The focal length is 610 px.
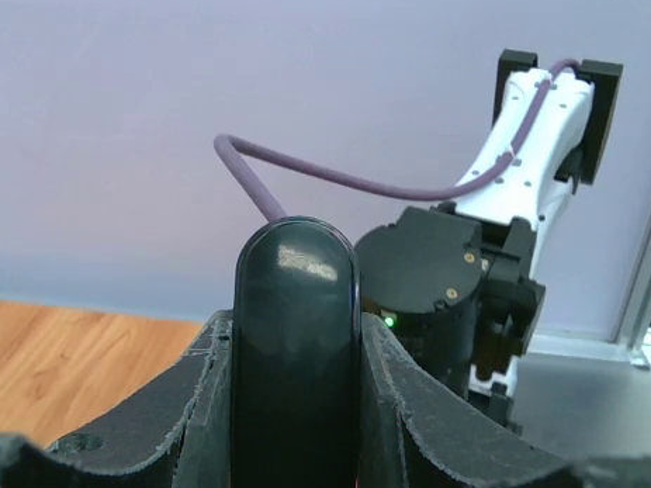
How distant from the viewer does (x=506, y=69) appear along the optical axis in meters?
0.492

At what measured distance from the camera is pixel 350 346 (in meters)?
0.124

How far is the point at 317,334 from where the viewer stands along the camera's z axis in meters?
0.124

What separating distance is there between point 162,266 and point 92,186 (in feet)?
0.490

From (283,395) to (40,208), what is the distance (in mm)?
842

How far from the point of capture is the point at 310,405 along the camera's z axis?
0.402ft

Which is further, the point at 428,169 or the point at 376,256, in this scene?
the point at 428,169

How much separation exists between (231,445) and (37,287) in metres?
0.912

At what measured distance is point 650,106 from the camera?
0.706 metres

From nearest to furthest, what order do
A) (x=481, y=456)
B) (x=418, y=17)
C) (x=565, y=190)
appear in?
(x=481, y=456), (x=565, y=190), (x=418, y=17)

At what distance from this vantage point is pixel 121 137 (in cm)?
79.4

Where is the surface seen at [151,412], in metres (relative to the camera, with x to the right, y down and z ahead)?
(-0.025, 0.024, 0.085)

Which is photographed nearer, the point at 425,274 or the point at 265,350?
the point at 265,350

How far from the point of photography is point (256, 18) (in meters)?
0.708

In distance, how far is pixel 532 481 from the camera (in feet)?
0.135

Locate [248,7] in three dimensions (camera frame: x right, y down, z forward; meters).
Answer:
(-0.090, -0.273, 0.704)

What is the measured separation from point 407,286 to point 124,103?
62.8 centimetres

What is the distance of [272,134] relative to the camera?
0.771 m

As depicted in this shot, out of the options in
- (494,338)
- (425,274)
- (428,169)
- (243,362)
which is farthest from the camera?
(428,169)

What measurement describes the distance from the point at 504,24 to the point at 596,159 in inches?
9.58

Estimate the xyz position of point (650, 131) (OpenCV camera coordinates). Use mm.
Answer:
(377, -131, 718)

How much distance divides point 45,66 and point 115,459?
810mm
